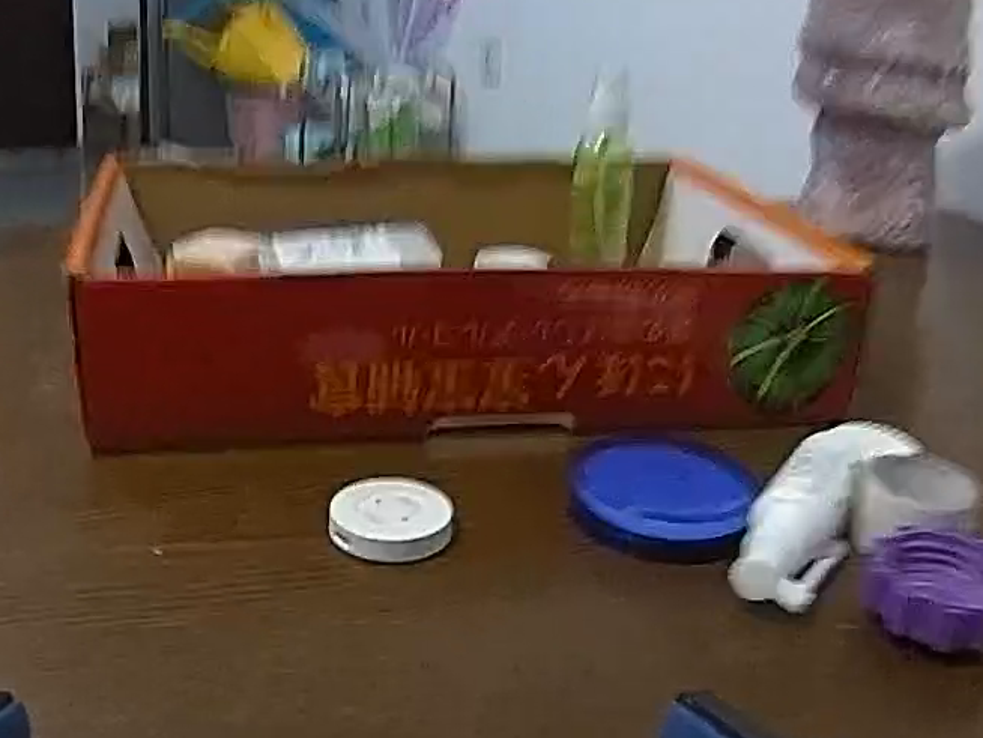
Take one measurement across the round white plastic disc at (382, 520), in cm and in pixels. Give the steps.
Real span ≈ 4.1 cm
Edge pixels: (329, 520), (454, 520)
Apparent span = 454 − 329 = 125 px
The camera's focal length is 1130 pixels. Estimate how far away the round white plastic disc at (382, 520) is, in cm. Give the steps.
Depth = focal length × real span / apparent span = 1130 × 4.1 / 125 = 37.1 cm
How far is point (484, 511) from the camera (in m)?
0.389
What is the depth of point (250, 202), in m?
0.616
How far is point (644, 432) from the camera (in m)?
0.454
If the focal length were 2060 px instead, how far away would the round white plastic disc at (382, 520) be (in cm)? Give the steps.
Depth = focal length × real span / apparent span = 2060 × 4.1 / 125 = 67.6 cm
